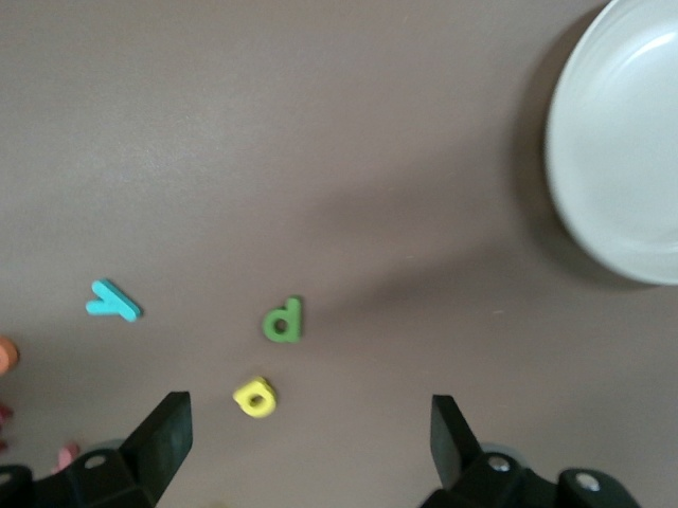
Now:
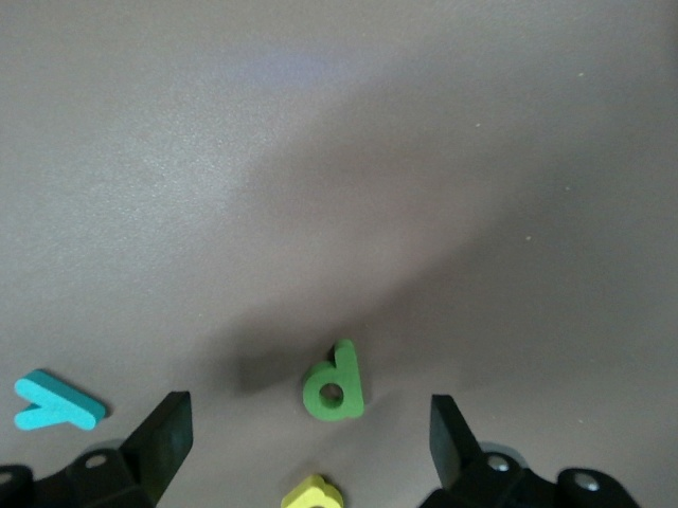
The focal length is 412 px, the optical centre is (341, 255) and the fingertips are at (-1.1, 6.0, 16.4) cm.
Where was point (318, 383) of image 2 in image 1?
[273, 317]
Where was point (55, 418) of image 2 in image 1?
[111, 309]
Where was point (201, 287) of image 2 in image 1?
[216, 248]
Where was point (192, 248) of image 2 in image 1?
[216, 223]
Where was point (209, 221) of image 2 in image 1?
[231, 210]
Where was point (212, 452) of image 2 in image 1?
[199, 350]
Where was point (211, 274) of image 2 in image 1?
[224, 241]
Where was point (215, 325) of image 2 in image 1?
[219, 272]
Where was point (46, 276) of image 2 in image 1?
[124, 223]
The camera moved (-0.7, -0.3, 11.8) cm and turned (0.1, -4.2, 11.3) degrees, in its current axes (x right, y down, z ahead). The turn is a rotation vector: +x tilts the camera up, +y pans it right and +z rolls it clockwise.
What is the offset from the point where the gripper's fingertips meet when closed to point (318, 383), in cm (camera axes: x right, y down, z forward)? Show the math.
In image 1: (273, 317)
Lens distortion: small
Without the rotation = (273, 317) rotated by (-0.1, 4.2, -11.3) degrees = (317, 326)
Shift in y = 326 - 383 = -57 px
Pixels from centre = 326 - 255 = 71 px
Depth = (focal length × move down - pixels from centre × move ahead) / shift = (412 × (-0.3) - 71 × 11.8) / (-57) = (-123.6 - 837.8) / (-57) = -961.4 / (-57) = 16.9 cm
Right of the camera = (x - centre x) × depth / focal length = (318 - 341) × 16.9 / 412 = -0.9 cm
Down from the camera = (y - centre y) × depth / focal length = (383 - 255) × 16.9 / 412 = 5.3 cm
From the fingertips = (right, down, depth) - fingertips = (-0.9, 5.3, 16.9) - (-1.1, 6.0, 16.4) = (0.2, -0.7, 0.5) cm
Between the fingers? maybe
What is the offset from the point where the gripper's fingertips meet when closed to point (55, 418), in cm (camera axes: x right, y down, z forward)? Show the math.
In image 1: (111, 309)
Lens distortion: small
Without the rotation = (111, 309) rotated by (-0.1, 4.2, -11.3) degrees = (163, 347)
Shift in x = 163 - 55 = 108 px
Pixels from centre = 163 - 341 = -178 px
Depth = (focal length × move right - pixels from centre × move ahead) / shift = (412 × (-0.7) - (-178) × 11.8) / 108 = (-288.4 - (-2100.4)) / 108 = 1812 / 108 = 16.8 cm
Right of the camera ≈ -11.8 cm
Down from the camera ≈ 6.8 cm
From the fingertips = (right, down, depth) - fingertips = (-11.8, 6.8, 16.8) - (-1.1, 6.0, 16.4) = (-10.7, 0.8, 0.4) cm
Between the fingers? no
